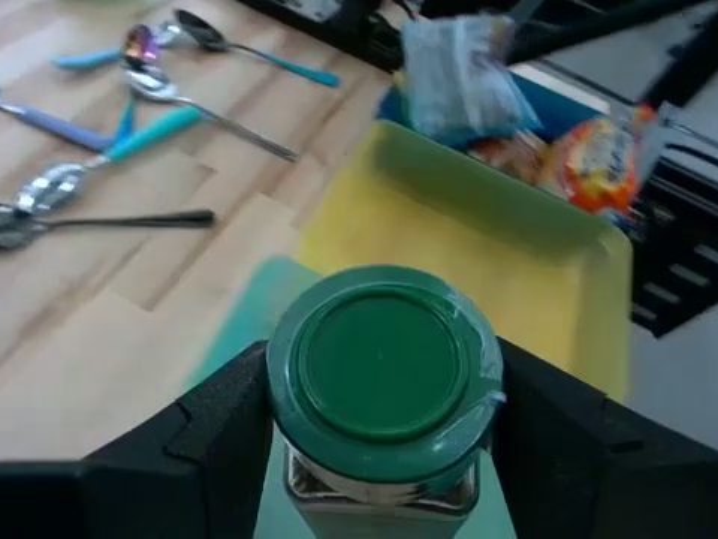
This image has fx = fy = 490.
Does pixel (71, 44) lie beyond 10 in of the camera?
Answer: yes
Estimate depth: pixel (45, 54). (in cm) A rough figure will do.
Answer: 48 cm
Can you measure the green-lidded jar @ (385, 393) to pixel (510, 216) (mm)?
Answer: 438 mm
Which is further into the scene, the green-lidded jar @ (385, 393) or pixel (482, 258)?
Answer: pixel (482, 258)
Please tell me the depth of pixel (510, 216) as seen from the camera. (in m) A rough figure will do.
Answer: 0.49 m
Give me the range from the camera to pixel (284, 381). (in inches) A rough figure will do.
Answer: 3 in
